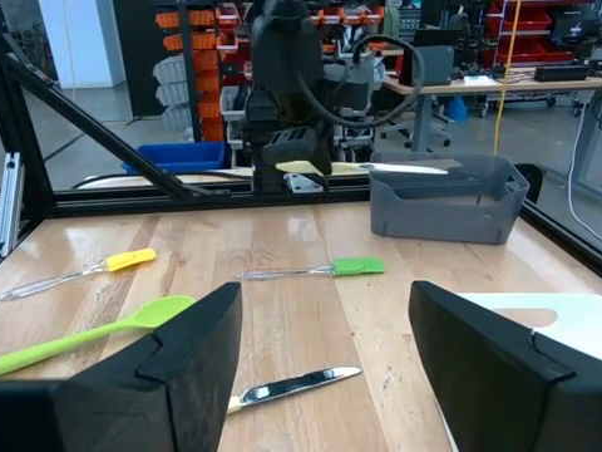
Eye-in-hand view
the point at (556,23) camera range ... 146.2 inches
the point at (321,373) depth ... 13.6 inches
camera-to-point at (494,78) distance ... 88.0 inches
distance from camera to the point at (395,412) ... 12.3 inches
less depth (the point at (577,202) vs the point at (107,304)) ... The point at (107,304)
